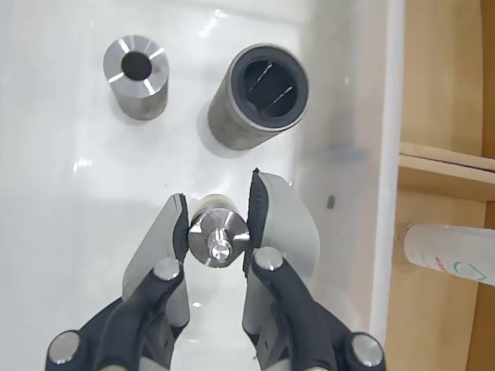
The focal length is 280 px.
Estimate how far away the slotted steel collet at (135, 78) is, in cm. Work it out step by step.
Actual span ~ 3.6 cm
Opposite edges: (111, 89), (168, 64)
Span in the image = sqrt((168 - 111)**2 + (89 - 64)**2) = 62 px
Distance from the camera = focal length * actual span / span in the image = 280 * 3.6 / 62 = 16.3 cm
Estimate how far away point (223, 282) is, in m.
0.227
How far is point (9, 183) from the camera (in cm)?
12.9
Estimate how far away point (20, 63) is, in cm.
12.6
